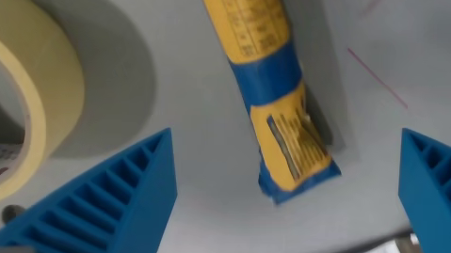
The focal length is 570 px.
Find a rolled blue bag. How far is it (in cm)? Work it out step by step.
Pixel: (260, 45)
Opposite edges: (225, 54), (291, 32)
Size in the image = √((291 − 225)² + (54 − 32)²) = 70 px
Real size ≈ 3.1 cm
Depth = focal length × real size / size in the image = 570 × 3.1 / 70 = 25.2 cm
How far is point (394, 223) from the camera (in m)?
0.326
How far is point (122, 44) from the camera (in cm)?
28.5
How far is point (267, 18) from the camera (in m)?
0.247
